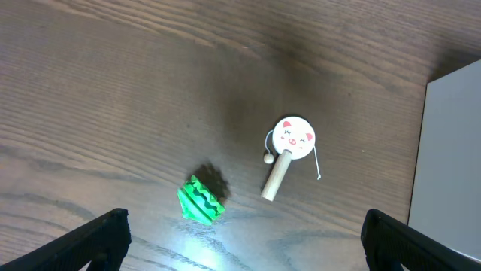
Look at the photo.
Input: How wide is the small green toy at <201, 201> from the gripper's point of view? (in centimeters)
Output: It measures about 4.7 centimeters.
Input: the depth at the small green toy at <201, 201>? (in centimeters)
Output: Maybe 23.8 centimeters.
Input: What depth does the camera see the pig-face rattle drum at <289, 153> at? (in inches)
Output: Estimated at 11.1 inches.
